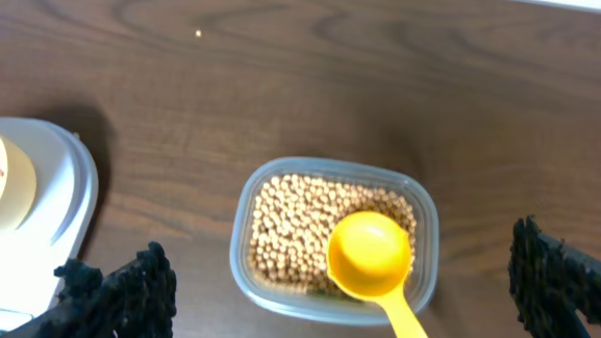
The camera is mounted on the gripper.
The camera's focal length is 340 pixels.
The distance separating the scale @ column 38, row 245 from the fingertips is 0.310 meters.
Centering the tool tip on the pale yellow bowl @ column 17, row 170 calls for a sideways translation of 0.244 meters to the left.
Seen from the wrist camera, the yellow scoop @ column 369, row 254 is offset from the fingertips by 0.030 meters to the right.
Moving straight along its axis, the tool tip reaches the level of the yellow scoop @ column 369, row 254 after 0.137 meters.
For the fingertips to be even with the pale yellow bowl @ column 17, row 170, the arm must advance 0.156 meters.
